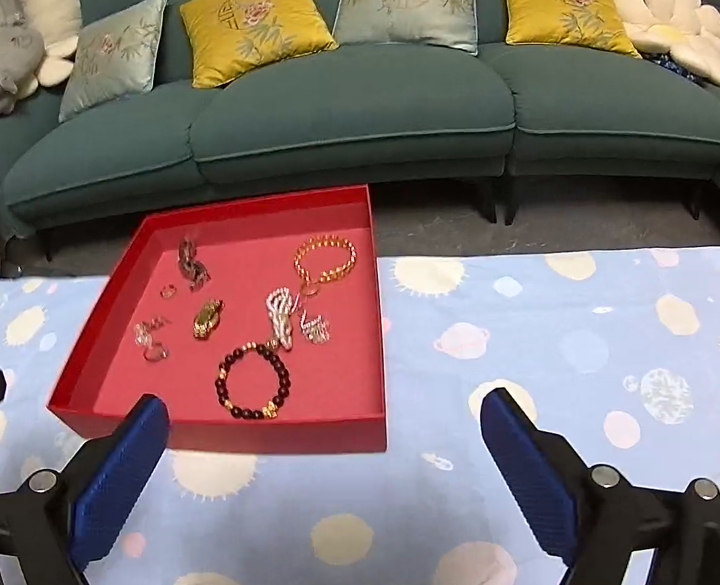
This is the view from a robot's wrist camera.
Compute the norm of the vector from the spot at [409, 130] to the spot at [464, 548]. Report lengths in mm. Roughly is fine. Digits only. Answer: 728
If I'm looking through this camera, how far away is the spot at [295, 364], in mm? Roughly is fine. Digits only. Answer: 296
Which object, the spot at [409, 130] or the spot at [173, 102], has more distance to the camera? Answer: spot at [173, 102]
